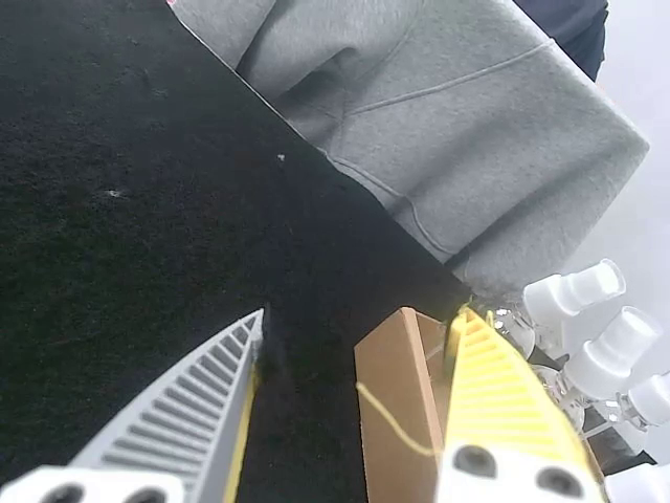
Tell me the depth offset from the spot at (x=166, y=459) to the spot at (x=495, y=17).
Around 18.3 in
Tell me the depth offset from the spot at (x=443, y=118) to the spot at (x=660, y=78).
Around 15.0 in
Tell me the depth offset from the spot at (x=439, y=46) to the spot at (x=652, y=107).
Around 16.8 in
What distance separates the spot at (x=660, y=78) from the spot at (x=495, y=17)?
Around 26.6 in
